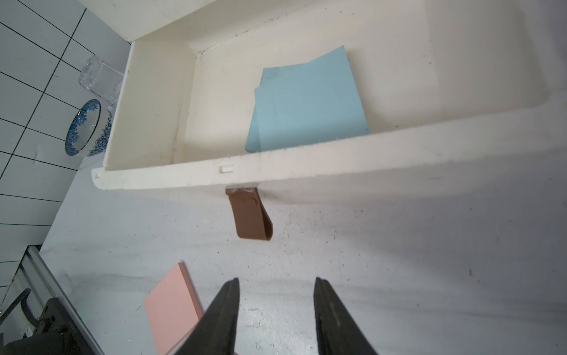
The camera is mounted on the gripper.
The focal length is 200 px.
Is it the case that pixel 67,185 lies farther from the camera than pixel 200,233?
Answer: yes
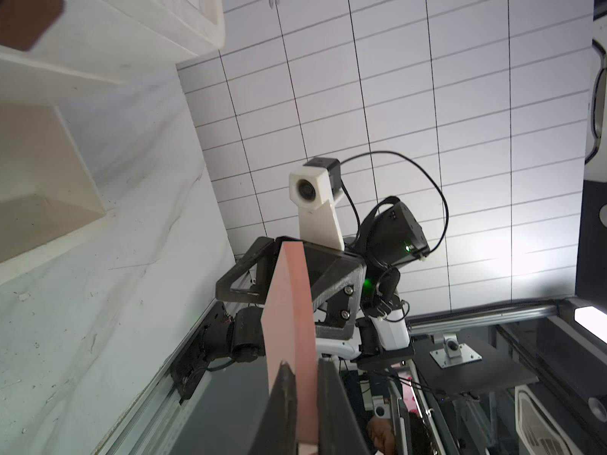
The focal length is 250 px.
Is it the case that pixel 492,227 lies farther from the camera than pixel 322,232?
Answer: yes
